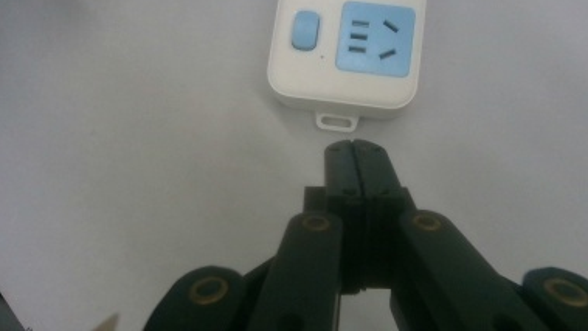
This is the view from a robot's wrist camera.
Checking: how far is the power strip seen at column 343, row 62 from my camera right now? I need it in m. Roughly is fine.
0.16 metres

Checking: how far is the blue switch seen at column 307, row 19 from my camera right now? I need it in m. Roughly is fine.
0.16 metres

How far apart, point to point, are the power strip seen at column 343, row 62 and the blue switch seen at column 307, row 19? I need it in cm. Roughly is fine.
3 centimetres

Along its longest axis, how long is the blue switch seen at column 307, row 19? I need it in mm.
19 millimetres

